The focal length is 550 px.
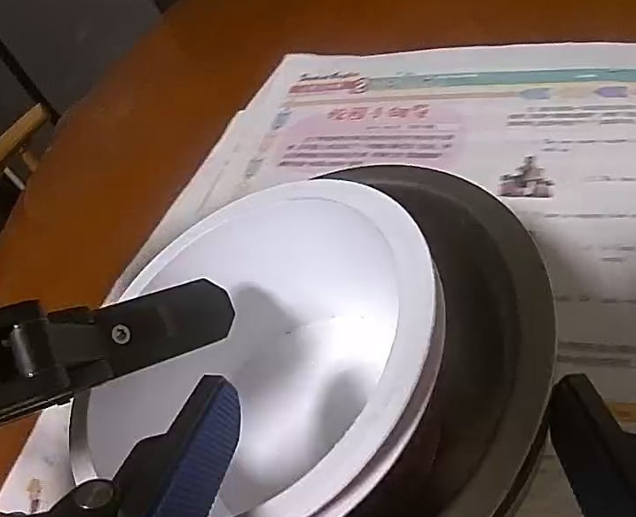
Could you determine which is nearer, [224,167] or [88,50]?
[224,167]

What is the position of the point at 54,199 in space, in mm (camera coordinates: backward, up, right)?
(-391, 43, -208)

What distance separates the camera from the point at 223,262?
6.65 inches

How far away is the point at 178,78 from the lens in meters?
0.421

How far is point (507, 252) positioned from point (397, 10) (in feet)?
0.943

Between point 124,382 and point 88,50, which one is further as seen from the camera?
point 88,50

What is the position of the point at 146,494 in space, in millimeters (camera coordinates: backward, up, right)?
(-79, -38, -29)

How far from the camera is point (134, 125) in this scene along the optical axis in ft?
1.318

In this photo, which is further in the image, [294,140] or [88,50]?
[88,50]

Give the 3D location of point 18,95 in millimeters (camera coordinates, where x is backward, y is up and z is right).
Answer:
(-1135, 379, -740)

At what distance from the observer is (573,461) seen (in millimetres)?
90

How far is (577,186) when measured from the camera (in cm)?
21.4

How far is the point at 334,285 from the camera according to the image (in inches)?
6.18

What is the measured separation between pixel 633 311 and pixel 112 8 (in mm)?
946

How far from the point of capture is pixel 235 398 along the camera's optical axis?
0.381 ft

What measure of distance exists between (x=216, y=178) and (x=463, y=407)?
24.0 centimetres

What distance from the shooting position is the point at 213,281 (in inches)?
6.77

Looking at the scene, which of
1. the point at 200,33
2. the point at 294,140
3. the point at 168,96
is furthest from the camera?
the point at 200,33

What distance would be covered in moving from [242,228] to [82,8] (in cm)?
92.0

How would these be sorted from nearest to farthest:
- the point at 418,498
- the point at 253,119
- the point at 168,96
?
the point at 418,498 → the point at 253,119 → the point at 168,96

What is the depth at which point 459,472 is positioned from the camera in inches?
3.85

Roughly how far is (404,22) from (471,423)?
0.310m
